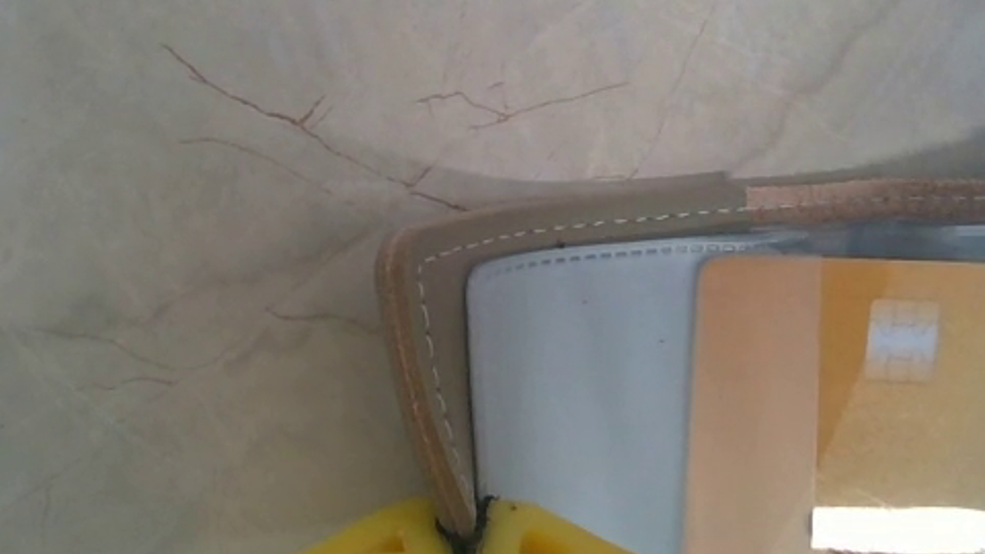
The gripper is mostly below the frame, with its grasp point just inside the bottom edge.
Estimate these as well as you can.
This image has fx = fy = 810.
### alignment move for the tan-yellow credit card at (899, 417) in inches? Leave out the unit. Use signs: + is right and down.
[2.3, -0.2]

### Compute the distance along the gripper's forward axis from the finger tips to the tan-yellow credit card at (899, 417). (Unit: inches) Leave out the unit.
0.7

